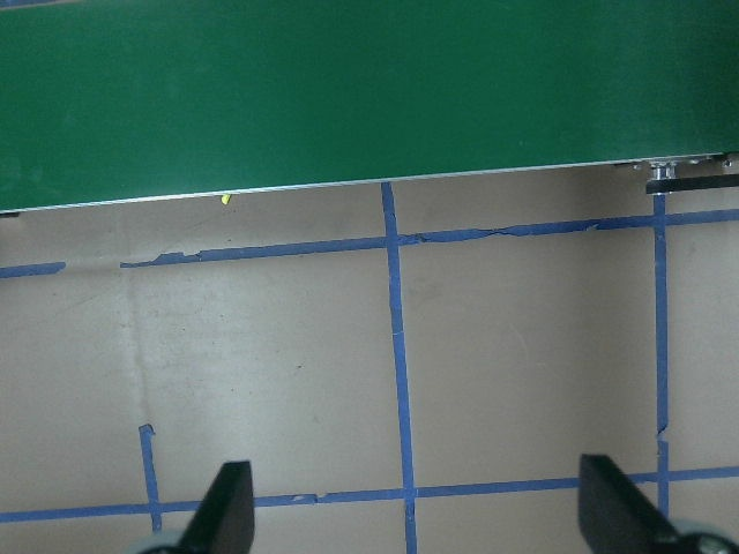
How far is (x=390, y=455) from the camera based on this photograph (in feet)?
1.67

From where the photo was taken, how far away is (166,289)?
0.49 meters

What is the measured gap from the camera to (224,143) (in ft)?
1.32

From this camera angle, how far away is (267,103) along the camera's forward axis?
1.308 feet

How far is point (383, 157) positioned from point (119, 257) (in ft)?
0.88

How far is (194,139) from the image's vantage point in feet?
1.32

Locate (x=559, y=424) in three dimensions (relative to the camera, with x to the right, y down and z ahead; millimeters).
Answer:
(173, 139, 500)

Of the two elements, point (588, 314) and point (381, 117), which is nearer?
point (381, 117)

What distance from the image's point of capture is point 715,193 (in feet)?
1.55

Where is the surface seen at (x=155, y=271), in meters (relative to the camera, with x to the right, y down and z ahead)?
(-0.202, -0.004, 0.493)

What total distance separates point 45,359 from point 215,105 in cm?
30.2

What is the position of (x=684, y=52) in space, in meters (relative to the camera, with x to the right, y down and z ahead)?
(0.228, -0.165, 0.391)

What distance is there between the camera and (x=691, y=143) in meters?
0.39

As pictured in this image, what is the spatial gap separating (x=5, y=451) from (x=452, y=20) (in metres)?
0.56

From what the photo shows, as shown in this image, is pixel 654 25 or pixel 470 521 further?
pixel 470 521

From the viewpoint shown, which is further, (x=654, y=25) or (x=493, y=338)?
(x=493, y=338)

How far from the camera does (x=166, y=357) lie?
50.2 centimetres

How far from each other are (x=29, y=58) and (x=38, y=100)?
32mm

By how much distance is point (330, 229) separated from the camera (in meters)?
0.48

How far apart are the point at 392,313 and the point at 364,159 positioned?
154mm

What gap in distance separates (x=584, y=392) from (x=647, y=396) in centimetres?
5.8
